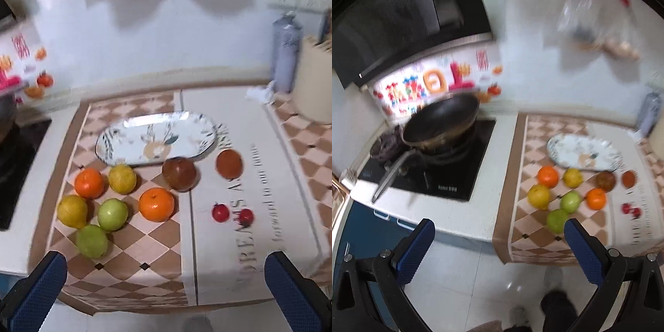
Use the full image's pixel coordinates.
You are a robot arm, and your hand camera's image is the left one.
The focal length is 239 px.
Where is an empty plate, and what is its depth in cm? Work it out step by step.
Location: (129, 139)
Edge pixels: (95, 147), (216, 131)
Size in the image = √((216 − 95)² + (147 − 131)²) = 122 px
True size ≈ 27.8 cm
Distance from the camera = focal length × true size / size in the image = 239 × 27.8 / 122 = 54.5 cm
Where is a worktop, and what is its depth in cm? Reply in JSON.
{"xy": [21, 239], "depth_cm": 44.3}
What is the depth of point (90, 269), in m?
0.389
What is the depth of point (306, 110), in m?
0.516
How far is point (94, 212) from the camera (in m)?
0.459
